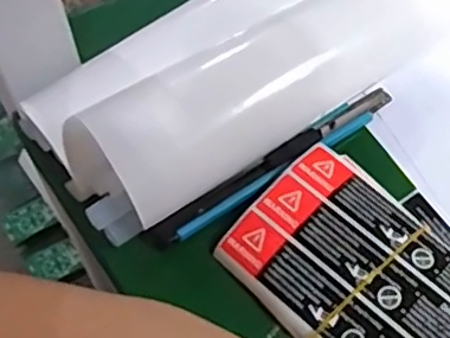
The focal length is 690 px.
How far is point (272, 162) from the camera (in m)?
0.333
